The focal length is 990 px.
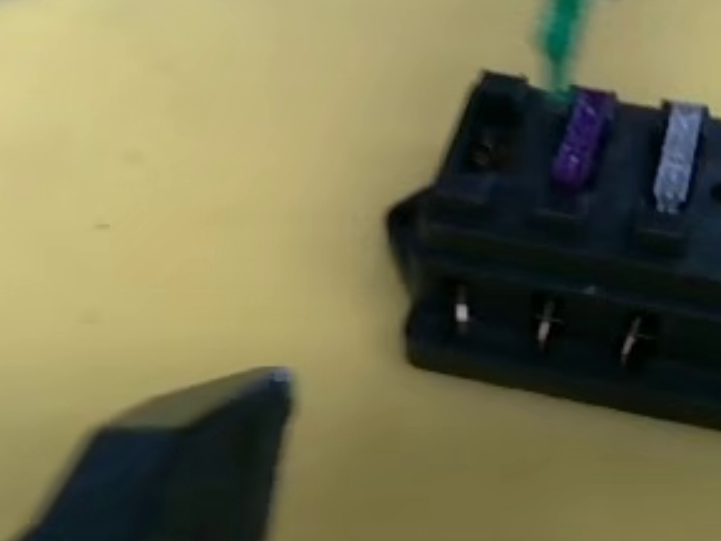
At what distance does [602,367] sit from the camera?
148 mm

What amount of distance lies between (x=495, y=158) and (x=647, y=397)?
0.144ft

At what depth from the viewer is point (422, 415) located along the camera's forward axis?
0.514 feet

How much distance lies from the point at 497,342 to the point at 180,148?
81 millimetres

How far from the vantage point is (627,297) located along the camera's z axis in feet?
0.457

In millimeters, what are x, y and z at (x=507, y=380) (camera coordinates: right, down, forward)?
(23, 17, 154)

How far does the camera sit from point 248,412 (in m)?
0.091

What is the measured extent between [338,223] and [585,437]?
6.2cm

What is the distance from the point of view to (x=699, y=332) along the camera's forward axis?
5.46 inches

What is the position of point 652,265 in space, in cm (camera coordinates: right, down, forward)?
(4.1, -0.1, 13.6)

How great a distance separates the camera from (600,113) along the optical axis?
0.147 metres

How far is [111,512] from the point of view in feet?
0.229

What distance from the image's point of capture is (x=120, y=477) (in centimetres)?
7.3

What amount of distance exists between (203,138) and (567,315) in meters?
0.088

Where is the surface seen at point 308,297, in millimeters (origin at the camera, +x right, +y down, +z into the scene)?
(-9, 5, 174)

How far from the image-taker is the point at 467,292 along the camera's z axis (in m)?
0.152
